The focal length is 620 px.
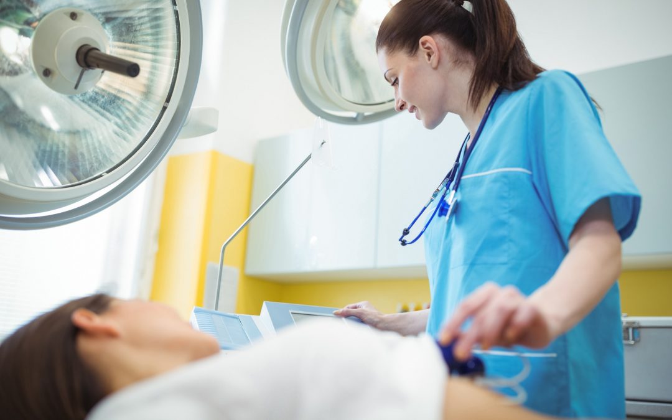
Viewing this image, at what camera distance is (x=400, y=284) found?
10.9 ft

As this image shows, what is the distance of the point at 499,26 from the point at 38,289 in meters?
2.61

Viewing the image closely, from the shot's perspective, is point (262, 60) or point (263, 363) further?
point (262, 60)

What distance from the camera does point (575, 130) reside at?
89cm

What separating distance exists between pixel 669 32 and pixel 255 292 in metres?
2.46

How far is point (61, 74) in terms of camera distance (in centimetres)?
88

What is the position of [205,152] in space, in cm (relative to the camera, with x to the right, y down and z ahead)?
(-73, -32, 347)

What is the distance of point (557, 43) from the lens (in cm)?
301

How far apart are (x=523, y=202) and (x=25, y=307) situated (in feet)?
8.65

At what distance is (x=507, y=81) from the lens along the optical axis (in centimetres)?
107

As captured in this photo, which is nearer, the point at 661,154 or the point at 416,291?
the point at 661,154

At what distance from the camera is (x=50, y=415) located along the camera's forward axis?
64 cm

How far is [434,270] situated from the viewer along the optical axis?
1144 mm

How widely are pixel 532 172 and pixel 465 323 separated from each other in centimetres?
26

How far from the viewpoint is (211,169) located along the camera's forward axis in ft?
11.2

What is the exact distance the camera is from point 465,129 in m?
2.77

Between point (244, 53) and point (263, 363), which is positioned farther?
point (244, 53)

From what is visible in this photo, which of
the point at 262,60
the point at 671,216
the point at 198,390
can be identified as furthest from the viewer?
the point at 262,60

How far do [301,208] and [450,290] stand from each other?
2411mm

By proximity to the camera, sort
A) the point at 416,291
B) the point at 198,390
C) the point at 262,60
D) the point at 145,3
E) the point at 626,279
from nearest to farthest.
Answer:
the point at 198,390
the point at 145,3
the point at 626,279
the point at 416,291
the point at 262,60

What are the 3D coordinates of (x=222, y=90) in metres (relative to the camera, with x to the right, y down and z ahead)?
(-0.65, -0.68, 3.54)

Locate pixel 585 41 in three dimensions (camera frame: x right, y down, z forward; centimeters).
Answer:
(118, -80, 294)

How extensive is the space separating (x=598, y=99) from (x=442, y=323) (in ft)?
5.84
